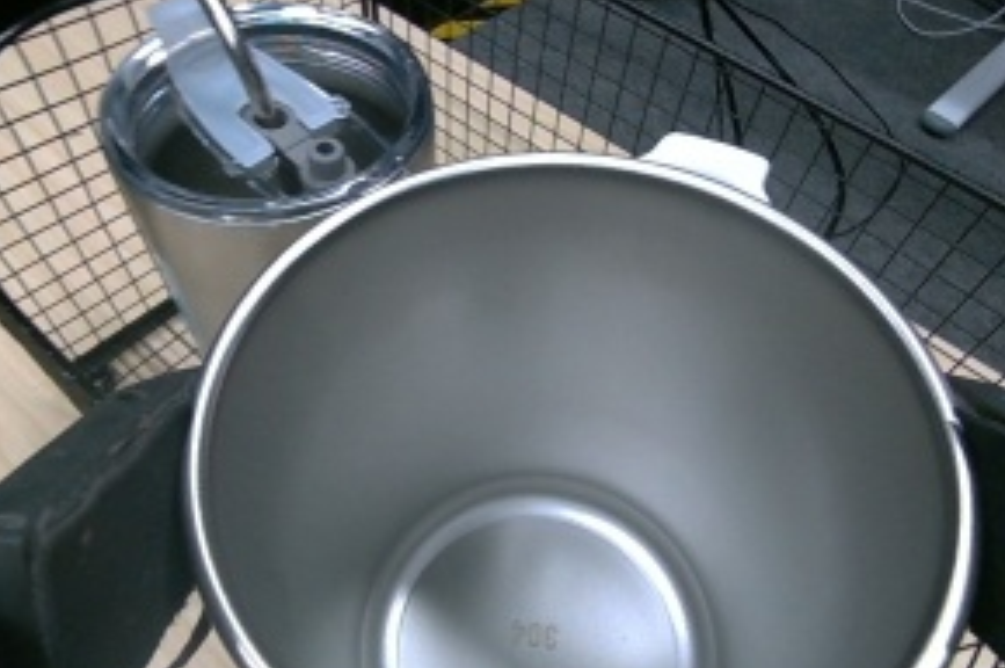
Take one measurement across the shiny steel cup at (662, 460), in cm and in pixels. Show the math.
Actual span ~ 8.3 cm
Opposite edges: (189, 460), (965, 460)
Span in pixels = 965 - 189 = 776 px
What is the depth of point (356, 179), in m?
0.18
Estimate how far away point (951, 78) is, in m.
1.62
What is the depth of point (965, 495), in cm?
7.9
